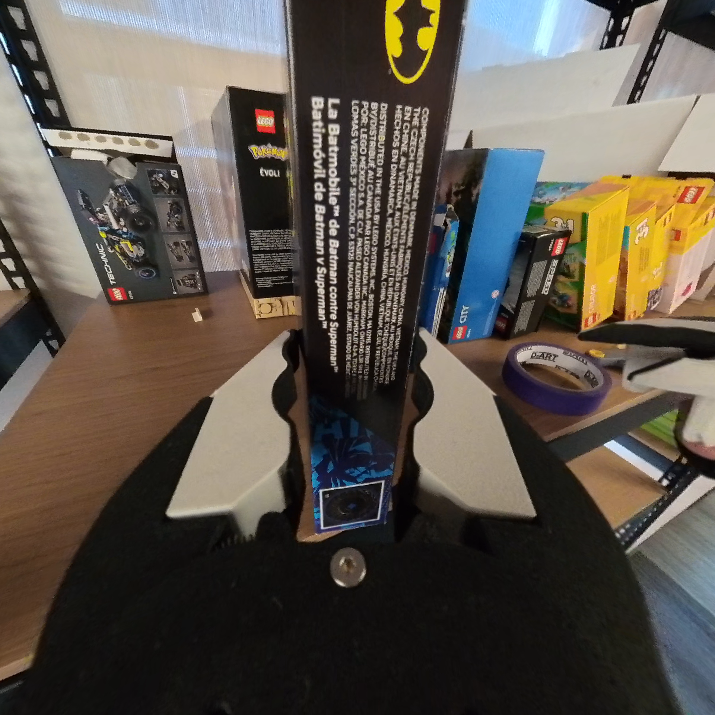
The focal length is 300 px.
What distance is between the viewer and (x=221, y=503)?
0.064 meters

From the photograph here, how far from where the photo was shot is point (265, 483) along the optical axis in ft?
0.222

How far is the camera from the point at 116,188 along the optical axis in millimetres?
402

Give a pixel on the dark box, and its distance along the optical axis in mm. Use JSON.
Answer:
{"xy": [367, 232], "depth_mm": 99}

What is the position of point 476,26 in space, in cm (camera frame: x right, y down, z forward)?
(25.8, -71.9, 65.1)

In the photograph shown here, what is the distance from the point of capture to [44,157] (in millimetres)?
462

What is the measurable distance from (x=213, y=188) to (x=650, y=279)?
29.92 inches

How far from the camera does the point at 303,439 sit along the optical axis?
25.1cm

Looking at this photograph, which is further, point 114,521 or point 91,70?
point 91,70

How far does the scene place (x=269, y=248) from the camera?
15.76 inches

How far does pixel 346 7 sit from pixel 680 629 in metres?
1.893

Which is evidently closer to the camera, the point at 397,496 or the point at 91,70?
the point at 397,496

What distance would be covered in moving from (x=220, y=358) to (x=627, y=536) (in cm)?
135.5

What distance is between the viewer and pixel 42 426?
9.87 inches

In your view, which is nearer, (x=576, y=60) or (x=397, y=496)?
(x=397, y=496)

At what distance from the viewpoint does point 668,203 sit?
0.401 m

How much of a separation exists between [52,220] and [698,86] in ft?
5.798

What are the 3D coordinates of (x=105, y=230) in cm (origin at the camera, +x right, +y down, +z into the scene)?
(-35.1, -17.6, 41.7)
